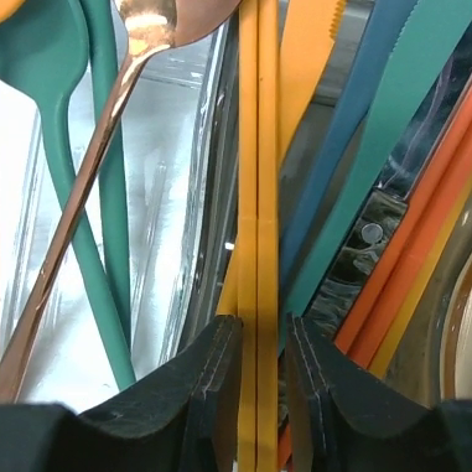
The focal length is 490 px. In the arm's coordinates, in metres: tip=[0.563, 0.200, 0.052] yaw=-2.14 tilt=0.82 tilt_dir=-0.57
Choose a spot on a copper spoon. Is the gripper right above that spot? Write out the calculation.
Copper spoon: pixel (171, 5)
Where the gripper would land: (254, 320)
Gap right in the image: about -0.017 m
Gap up in the image: about 0.076 m
Image right, in the arm's axes = (cos(yaw), sin(yaw)) = (cos(-2.14), sin(-2.14)) = (-0.539, -0.842)
Image up, in the arm's axes = (-sin(yaw), cos(yaw)) = (0.842, -0.539)
Move = gap right * image right + gap up * image up = -0.017 * (-0.539, -0.842) + 0.076 * (0.842, -0.539) = (0.073, -0.027) m
Goal = tip + move = (0.563, 0.200) + (0.073, -0.027) = (0.636, 0.173) m
Distance to move = sqrt(0.073^2 + (-0.027)^2) = 0.078 m
Lined up (within 0.02 m)? 0.078 >= 0.02, so no
